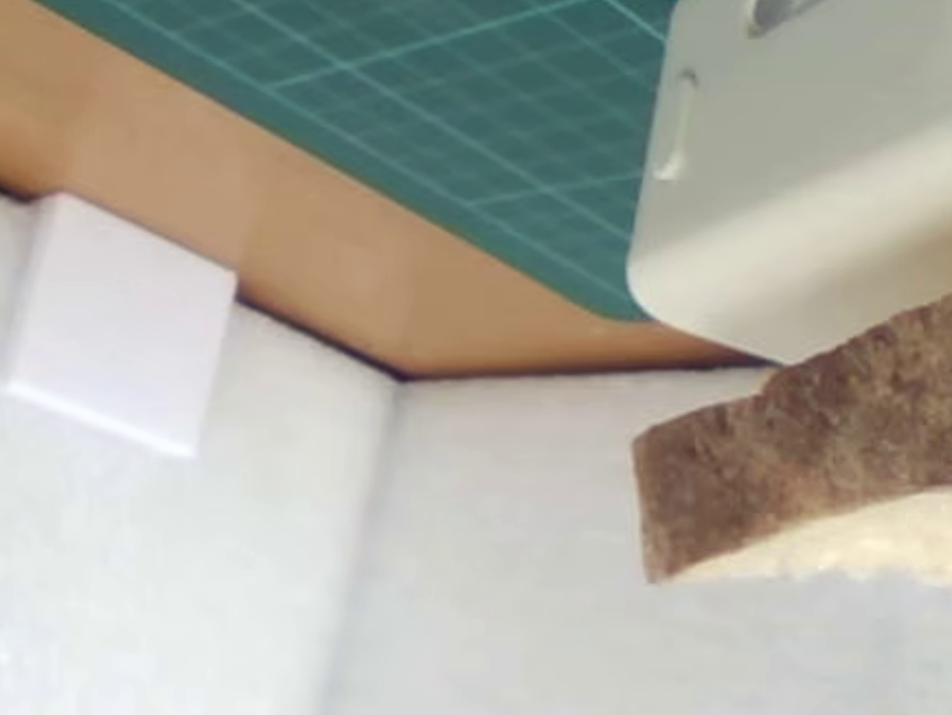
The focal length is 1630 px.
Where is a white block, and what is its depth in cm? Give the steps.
Location: (119, 299)
Edge pixels: (93, 423), (142, 229)
Size in pixels = √((142 - 93)² + (423 - 229)²) = 200 px
Physical size ≈ 6.4 cm
Distance = focal length × physical size / size in pixels = 1630 × 6.4 / 200 = 52.2 cm
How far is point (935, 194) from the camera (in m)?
0.233
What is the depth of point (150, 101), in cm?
42.5
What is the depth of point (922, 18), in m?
0.237
